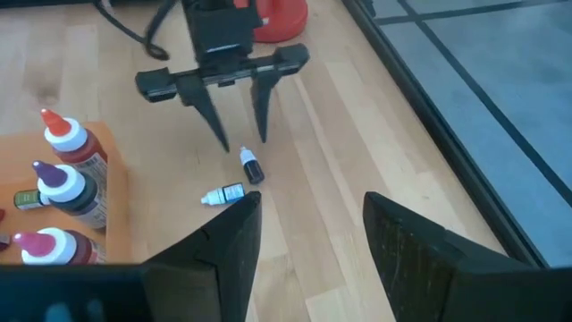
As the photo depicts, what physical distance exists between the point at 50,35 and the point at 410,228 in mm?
568

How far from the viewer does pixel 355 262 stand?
311 millimetres

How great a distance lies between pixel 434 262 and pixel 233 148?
0.32 meters

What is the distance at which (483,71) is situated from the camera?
74.00 inches

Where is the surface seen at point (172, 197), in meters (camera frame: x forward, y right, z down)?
(0.327, -0.129, 0.041)

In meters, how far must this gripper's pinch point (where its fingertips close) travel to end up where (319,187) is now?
0.24

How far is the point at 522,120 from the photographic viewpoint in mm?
1685

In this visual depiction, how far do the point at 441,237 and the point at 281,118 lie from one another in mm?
339

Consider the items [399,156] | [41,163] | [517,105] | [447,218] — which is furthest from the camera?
[517,105]

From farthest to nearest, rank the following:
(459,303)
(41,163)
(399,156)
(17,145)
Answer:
(399,156), (17,145), (41,163), (459,303)

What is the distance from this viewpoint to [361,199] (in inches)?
13.75

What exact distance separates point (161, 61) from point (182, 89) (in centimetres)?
18.7

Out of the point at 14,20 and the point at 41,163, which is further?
the point at 14,20

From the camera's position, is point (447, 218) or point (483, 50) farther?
point (483, 50)

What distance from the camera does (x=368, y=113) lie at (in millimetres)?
418

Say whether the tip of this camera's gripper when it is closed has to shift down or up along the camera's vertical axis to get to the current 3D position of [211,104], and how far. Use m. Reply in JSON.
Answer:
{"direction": "up", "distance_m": 0.077}

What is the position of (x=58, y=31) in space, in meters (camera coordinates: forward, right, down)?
(0.440, -0.349, -0.198)

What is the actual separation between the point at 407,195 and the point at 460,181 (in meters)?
0.08

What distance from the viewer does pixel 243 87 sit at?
0.42 m

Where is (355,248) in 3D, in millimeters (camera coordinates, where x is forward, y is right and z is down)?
(318, 76, 96)

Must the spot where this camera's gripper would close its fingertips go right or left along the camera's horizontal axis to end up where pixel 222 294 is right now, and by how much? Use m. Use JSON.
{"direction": "left", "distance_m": 0.024}

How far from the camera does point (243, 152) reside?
13.77 inches

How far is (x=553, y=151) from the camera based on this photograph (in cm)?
158.2

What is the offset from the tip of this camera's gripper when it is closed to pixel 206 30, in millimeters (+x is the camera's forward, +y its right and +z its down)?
(144, -80, -132)

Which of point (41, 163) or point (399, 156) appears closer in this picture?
point (41, 163)

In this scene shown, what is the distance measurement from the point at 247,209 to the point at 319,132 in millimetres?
316

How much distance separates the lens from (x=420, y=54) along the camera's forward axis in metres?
1.91
